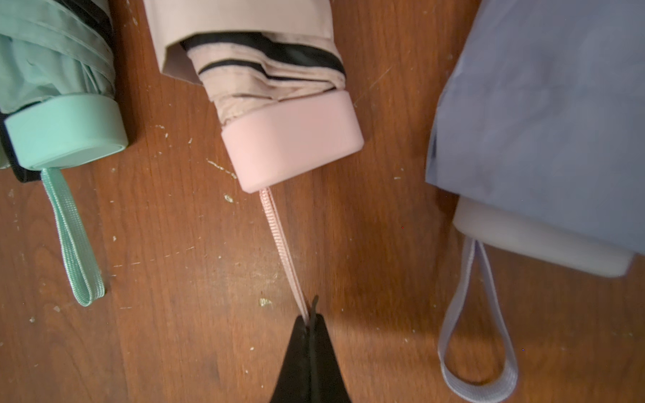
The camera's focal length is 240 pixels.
<question>quick check: point (457, 6) or point (130, 394) closer to cam?</question>
<answer>Point (457, 6) is closest.</answer>
<question>does point (227, 191) exceed 2 inches in distance from the camera</question>
<answer>Yes</answer>
<question>Can you tell if point (323, 191) is more than 6 inches away from the camera?</question>
<answer>No</answer>
<question>Along the viewing direction, how far away is point (492, 19)?</question>
<answer>Point (492, 19) sits about 3.2 inches away.</answer>
<question>What depth does the camera see point (128, 75) at?</question>
<answer>About 5.0 inches.</answer>
<question>Guess how far point (253, 365) is from the lens.</question>
<answer>Looks like 5.4 inches.</answer>
